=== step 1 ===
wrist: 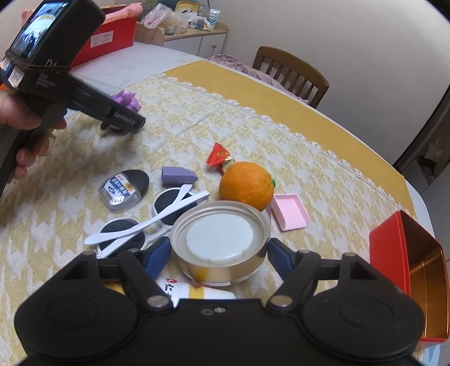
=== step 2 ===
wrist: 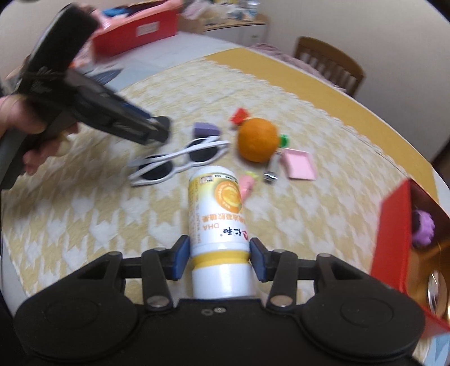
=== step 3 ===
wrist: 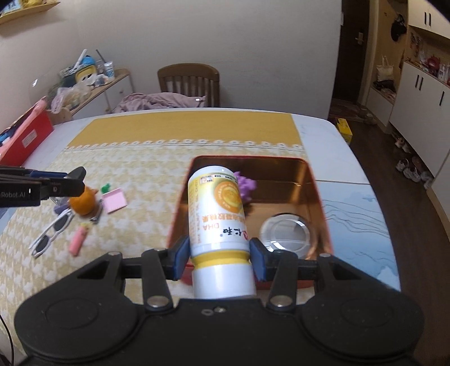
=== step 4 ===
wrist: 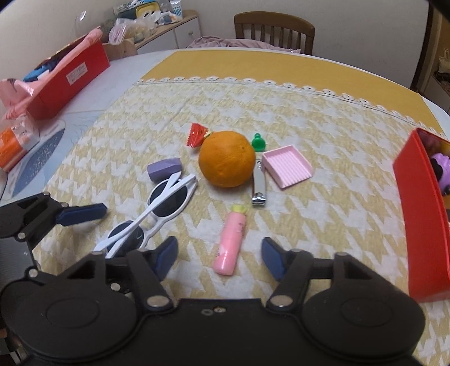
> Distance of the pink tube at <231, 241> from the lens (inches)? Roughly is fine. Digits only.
7
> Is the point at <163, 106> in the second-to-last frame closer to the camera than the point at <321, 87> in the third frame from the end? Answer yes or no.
no
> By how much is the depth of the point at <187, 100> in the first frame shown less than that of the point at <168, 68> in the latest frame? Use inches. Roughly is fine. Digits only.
3
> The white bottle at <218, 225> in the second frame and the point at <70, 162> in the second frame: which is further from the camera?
point at <70, 162> in the second frame
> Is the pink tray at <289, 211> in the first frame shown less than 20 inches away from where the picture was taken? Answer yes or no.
yes
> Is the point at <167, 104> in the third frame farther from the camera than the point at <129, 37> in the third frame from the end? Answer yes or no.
yes
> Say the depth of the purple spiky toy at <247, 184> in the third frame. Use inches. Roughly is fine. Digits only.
12
